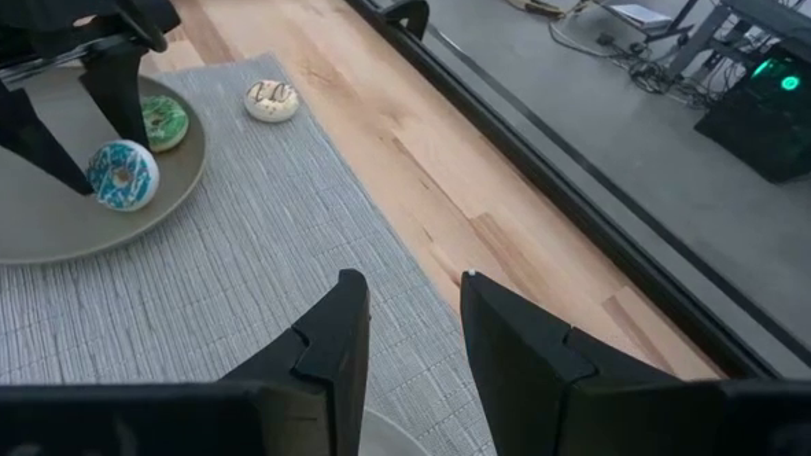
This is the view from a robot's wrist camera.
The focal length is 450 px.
To tow the green donut further from the centre of the photo, which side of it should the rope be tied to, right or left?
=> Left
In the camera image, with column numbers increasing rightward, does the green donut have a larger or smaller column number than the gripper?
=> Smaller
